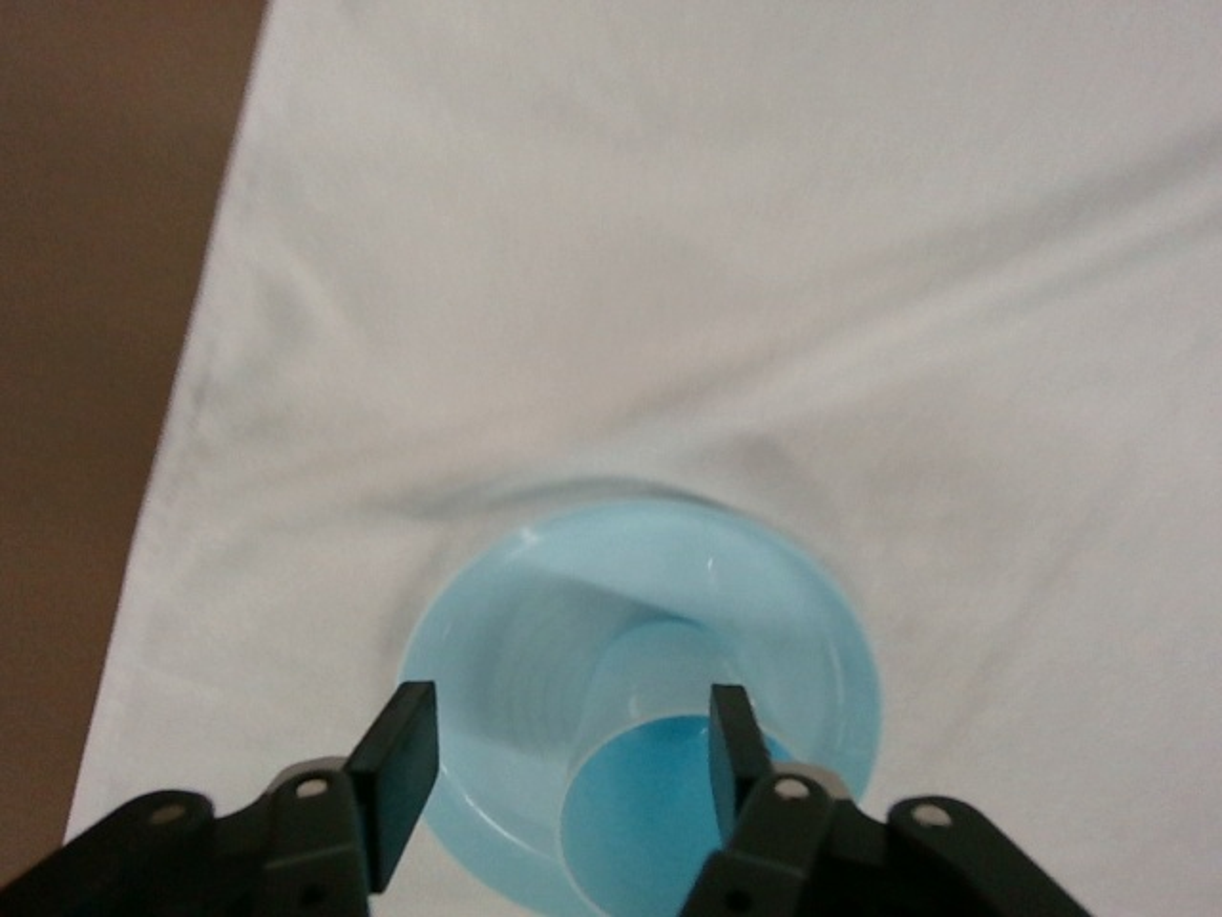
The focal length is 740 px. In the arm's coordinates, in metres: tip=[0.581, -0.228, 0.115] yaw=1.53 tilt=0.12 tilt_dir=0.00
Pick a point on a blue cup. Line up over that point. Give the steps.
Blue cup: at (575, 648)
Spot straight below the gripper: (587, 576)
Gap right in the image ≈ -0.005 m
Gap up in the image ≈ -0.029 m
Image right, in the arm's axes = (cos(yaw), sin(yaw)) = (cos(1.53), sin(1.53)) = (0.041, 0.999)
Image up, in the arm's axes = (-sin(yaw), cos(yaw)) = (-0.999, 0.041)
Move = gap right · image right + gap up · image up = -0.005 · (0.041, 0.999) + (-0.029) · (-0.999, 0.041) = (0.029, -0.006) m
Goal = tip + move = (0.581, -0.228) + (0.029, -0.006) = (0.610, -0.234) m
Length of the move = √(0.029² + (-0.006)²) = 0.030 m
Already lined up (within 0.02 m)? 0.030 ≥ 0.02, so no
